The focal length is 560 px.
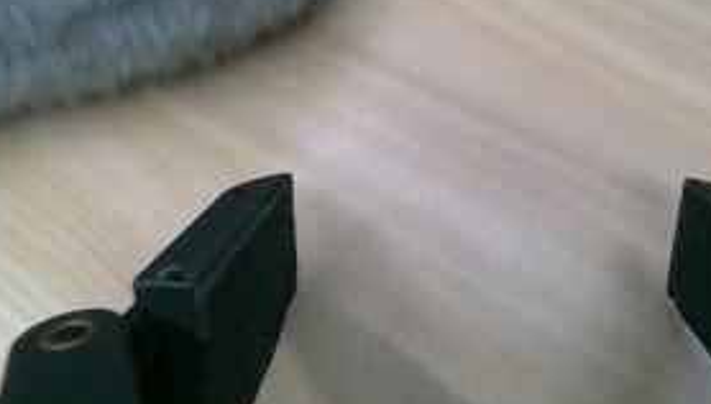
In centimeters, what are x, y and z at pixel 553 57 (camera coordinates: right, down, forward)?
(4.8, -3.5, 12.9)

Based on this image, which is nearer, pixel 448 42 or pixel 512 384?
pixel 512 384

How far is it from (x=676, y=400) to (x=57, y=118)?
0.14m

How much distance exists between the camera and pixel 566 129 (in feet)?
0.40

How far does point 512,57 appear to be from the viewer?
130 millimetres

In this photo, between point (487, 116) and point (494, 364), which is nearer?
point (494, 364)

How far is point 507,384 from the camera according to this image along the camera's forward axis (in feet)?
0.34

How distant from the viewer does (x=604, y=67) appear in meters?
0.13

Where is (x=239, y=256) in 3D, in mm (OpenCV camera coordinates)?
(-14, 7, 72)

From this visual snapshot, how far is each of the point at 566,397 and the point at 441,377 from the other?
0.02 meters

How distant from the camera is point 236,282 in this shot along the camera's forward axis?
7.2cm

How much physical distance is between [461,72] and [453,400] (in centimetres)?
7.3

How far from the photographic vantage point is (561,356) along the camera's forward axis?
0.340ft

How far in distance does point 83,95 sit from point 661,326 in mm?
134

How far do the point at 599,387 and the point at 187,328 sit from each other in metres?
0.08

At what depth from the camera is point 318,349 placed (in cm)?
10.9

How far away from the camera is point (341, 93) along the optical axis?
0.428 feet

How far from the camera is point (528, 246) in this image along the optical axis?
4.42 inches

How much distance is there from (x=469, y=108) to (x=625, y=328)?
0.189 ft

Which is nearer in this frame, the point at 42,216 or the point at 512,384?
the point at 512,384

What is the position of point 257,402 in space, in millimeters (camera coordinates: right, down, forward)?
(-17, 36, 106)
